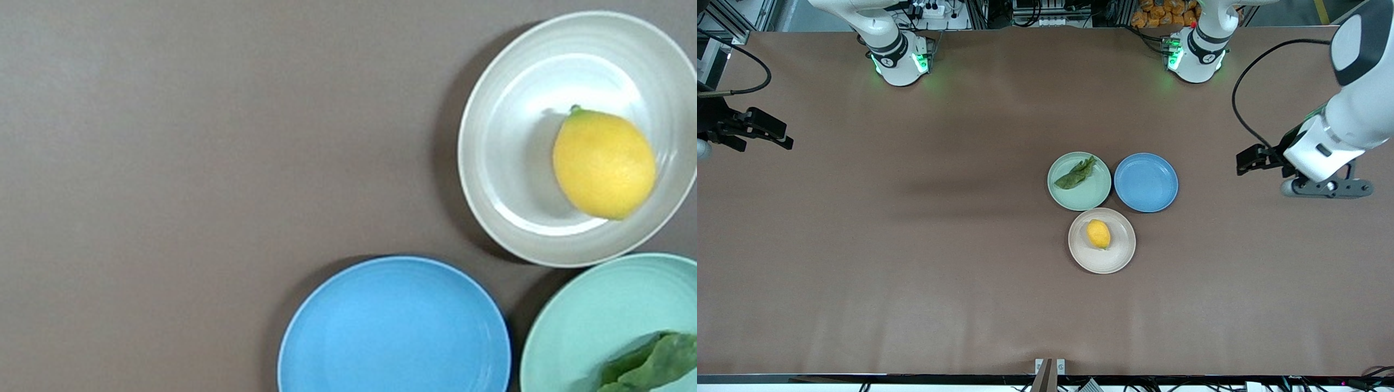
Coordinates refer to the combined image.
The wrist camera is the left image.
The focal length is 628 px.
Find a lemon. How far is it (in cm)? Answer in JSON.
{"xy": [606, 163], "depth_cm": 45.3}
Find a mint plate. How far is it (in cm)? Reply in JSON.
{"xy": [696, 305], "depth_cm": 53.4}
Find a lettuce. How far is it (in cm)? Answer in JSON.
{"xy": [634, 386], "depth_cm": 53.9}
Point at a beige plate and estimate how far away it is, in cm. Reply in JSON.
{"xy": [497, 194], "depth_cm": 50.8}
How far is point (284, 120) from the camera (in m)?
0.501
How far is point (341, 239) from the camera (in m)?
0.524
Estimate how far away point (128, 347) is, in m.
0.543
